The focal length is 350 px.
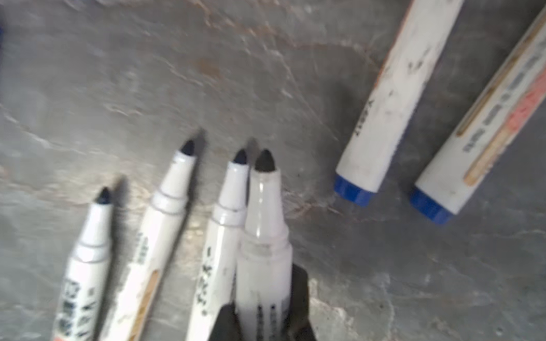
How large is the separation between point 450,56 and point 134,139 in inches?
4.39

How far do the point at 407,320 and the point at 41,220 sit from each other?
0.141 meters

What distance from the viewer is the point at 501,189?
12.0 cm

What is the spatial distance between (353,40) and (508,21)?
0.048 metres

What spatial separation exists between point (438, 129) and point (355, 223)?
40 millimetres

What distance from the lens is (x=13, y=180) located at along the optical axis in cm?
13.2

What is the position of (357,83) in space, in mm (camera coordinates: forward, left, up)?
(115, -28, 28)

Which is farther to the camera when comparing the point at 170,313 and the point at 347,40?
the point at 170,313

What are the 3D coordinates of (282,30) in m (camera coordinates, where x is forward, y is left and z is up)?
(0.113, -0.003, 0.045)

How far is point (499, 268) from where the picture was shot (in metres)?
0.126

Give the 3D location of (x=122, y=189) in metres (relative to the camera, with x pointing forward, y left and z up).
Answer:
(0.130, 0.056, -0.006)

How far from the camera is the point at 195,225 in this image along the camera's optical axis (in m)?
0.131

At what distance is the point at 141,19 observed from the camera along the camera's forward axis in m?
0.115

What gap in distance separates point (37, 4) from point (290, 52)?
0.305 feet

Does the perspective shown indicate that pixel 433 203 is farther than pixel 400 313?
No

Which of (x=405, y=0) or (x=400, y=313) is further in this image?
(x=400, y=313)

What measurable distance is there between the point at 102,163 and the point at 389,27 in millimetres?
110

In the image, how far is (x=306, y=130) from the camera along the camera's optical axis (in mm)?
120

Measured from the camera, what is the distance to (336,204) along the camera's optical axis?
12.5 cm

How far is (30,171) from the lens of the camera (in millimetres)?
131

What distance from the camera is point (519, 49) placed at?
102mm
